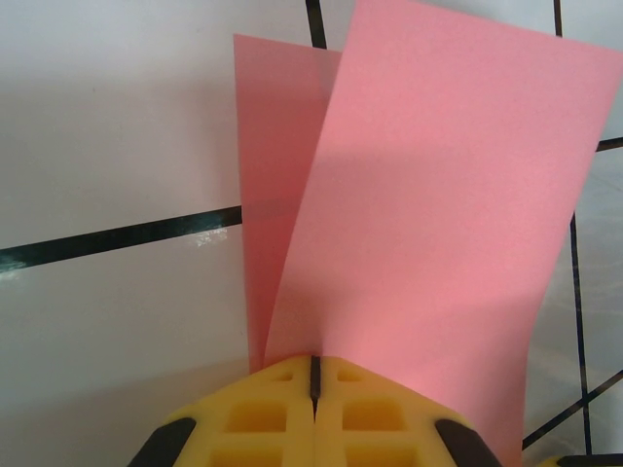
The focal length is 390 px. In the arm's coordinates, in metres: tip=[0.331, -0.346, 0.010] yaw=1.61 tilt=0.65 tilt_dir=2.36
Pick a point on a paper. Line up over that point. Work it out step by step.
Paper: pixel (394, 203)
Where the gripper would land: (311, 373)
Error right in the image: about 0.019 m
Error up in the image: about 0.041 m
Image right, in the arm's axes = (cos(yaw), sin(yaw)) = (cos(1.61), sin(1.61)) = (-0.039, 0.999)
Image up, in the arm's axes = (-sin(yaw), cos(yaw)) = (-0.999, -0.039)
Move = error right * image right + error up * image up = 0.019 * (-0.039, 0.999) + 0.041 * (-0.999, -0.039) = (-0.042, 0.017) m
Goal = tip + move = (0.331, -0.346) + (-0.042, 0.017) = (0.289, -0.329) m
Length of the move = sqrt((-0.042)^2 + 0.017^2) = 0.045 m
Lined up before the move (within 0.02 m)? 0.045 >= 0.02, so no
